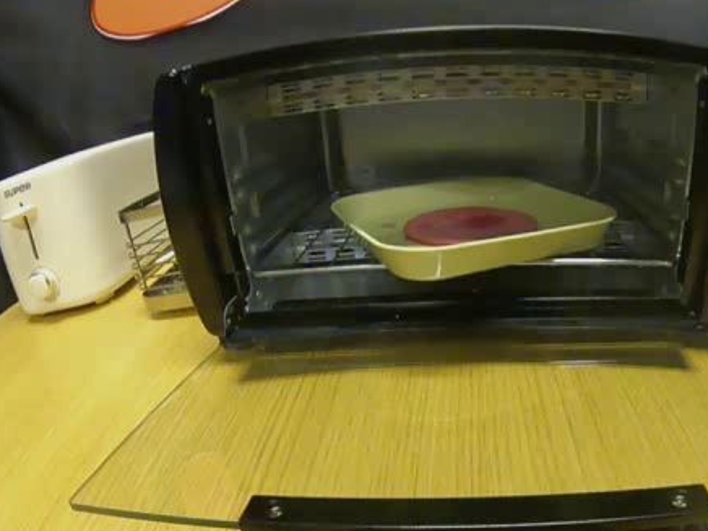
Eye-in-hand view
Question: Does the camera see point 151,260 from a shorter distance than point 341,436? Return JSON.
Answer: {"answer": false}

Question: What's the camera depth reading for point 674,382? I need it in centimetres. Return JSON.
Answer: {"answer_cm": 21.6}

Question: What distance separates point 163,314 from the camera? I need it in centimetres. Return JSON.
Answer: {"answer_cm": 39.4}

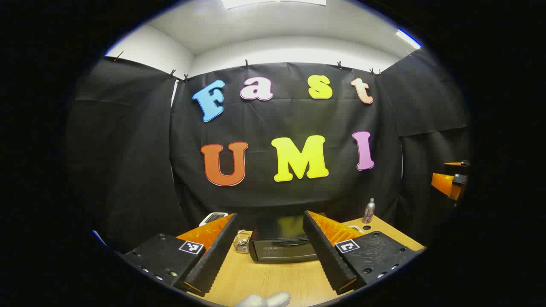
Question: What's the camera depth reading for point 281,221? I need it in centimetres. Return JSON.
Answer: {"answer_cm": 51.8}

Question: What distance separates point 362,102 from the camera? I need it in centimetres. Return JSON.
Answer: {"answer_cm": 81.2}

